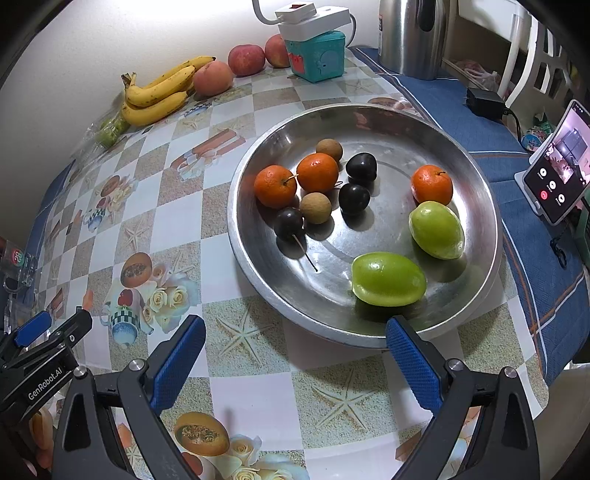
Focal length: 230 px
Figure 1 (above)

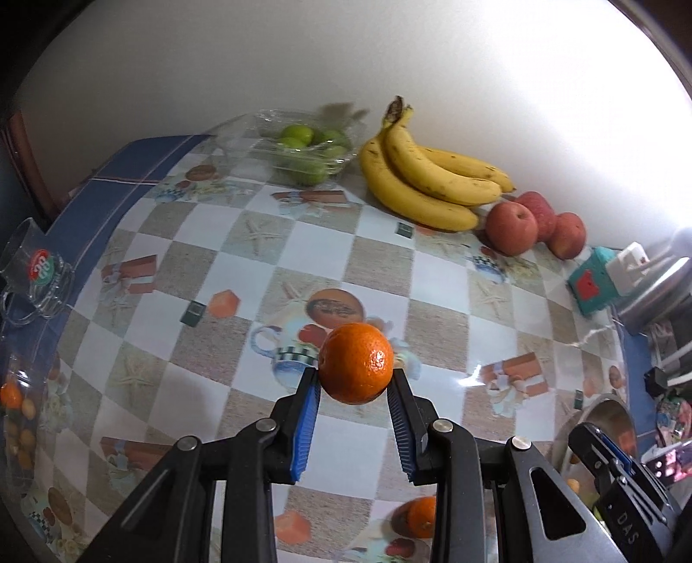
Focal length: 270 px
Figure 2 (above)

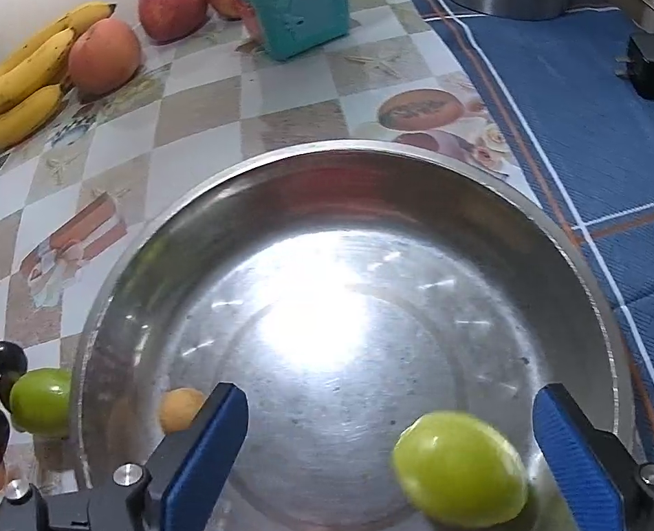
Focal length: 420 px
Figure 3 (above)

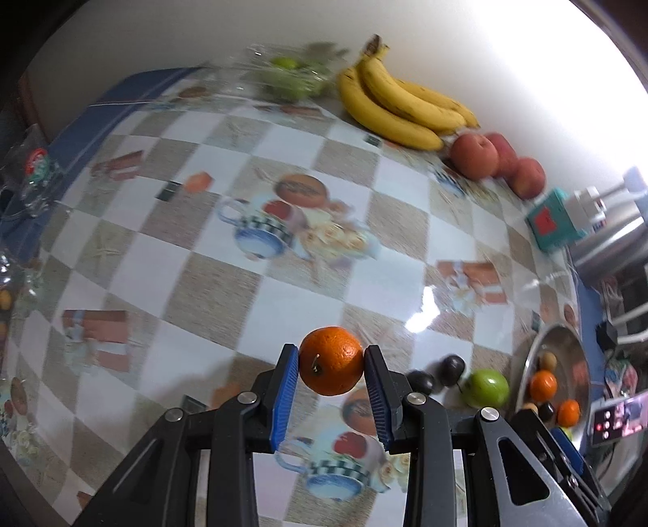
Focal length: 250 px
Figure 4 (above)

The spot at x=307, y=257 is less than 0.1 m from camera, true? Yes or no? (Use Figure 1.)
No

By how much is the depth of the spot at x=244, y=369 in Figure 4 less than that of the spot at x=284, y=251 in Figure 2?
0.099 m

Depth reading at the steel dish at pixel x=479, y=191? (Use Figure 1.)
0.149 m

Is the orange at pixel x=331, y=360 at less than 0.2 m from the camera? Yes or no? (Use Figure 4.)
Yes

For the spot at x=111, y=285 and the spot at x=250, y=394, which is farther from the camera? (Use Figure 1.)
The spot at x=111, y=285

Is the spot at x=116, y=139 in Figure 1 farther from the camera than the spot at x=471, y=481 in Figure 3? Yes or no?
Yes

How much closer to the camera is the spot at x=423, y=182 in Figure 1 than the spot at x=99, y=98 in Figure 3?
0.177 m

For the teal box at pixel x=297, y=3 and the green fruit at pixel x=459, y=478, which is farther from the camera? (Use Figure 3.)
The teal box

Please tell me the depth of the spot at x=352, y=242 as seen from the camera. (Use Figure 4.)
0.214 m

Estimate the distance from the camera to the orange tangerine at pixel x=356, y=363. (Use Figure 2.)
0.101 m

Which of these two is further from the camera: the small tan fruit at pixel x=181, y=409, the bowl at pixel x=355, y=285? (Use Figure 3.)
The bowl

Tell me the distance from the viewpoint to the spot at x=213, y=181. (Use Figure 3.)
0.203 m

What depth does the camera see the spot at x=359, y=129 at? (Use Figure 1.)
0.212 m

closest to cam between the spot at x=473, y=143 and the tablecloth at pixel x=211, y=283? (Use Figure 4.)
The tablecloth at pixel x=211, y=283

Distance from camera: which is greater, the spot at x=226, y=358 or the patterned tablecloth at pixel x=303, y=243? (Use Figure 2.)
The patterned tablecloth at pixel x=303, y=243

